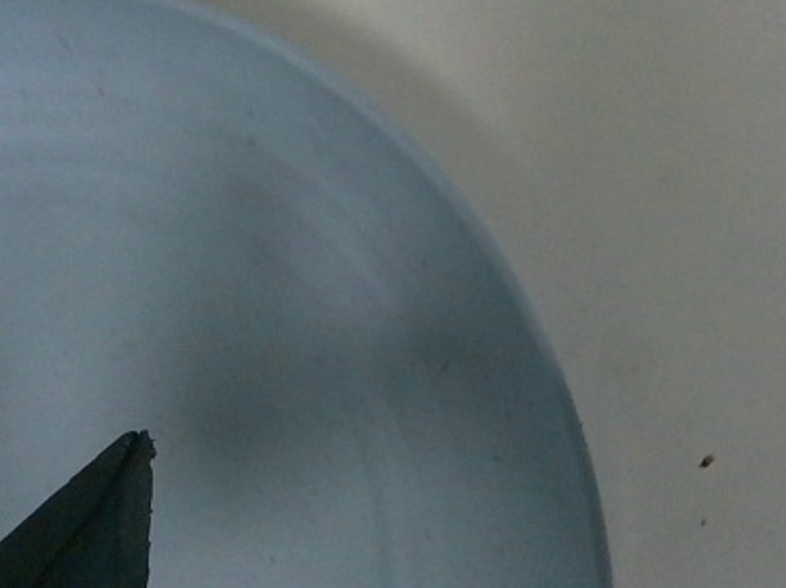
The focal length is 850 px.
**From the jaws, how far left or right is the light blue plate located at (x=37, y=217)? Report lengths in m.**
0.080 metres to the left

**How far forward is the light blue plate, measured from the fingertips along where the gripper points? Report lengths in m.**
0.074 metres

